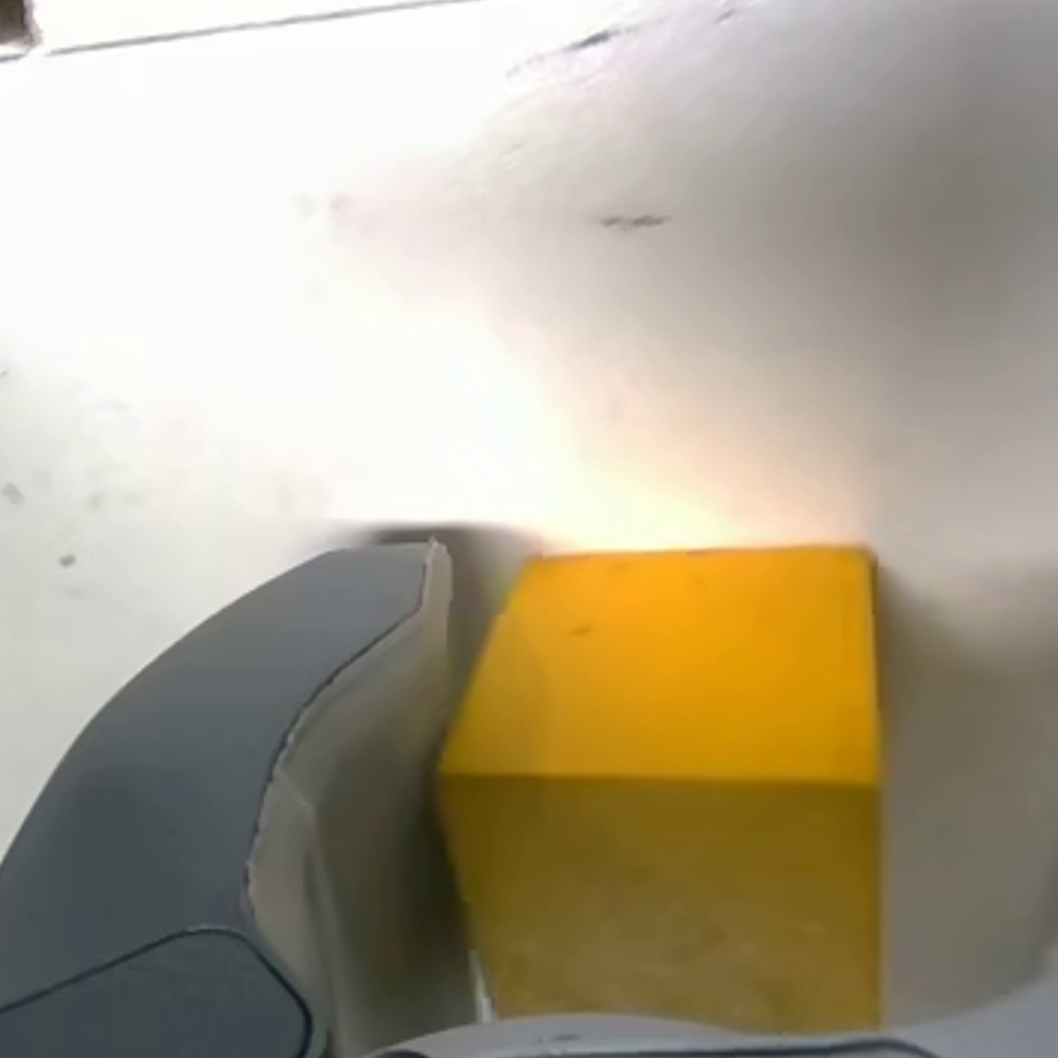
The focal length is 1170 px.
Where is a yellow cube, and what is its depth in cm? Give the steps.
Pixel: (663, 744)
Edges: (442, 789), (876, 789)
Size in the image = 876 - 442 = 434 px
Real size ~ 4.0 cm
Depth = focal length * real size / size in the image = 1170 * 4.0 / 434 = 10.8 cm
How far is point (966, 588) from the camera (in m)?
0.128
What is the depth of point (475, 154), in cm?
11.4
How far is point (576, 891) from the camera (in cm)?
11.6
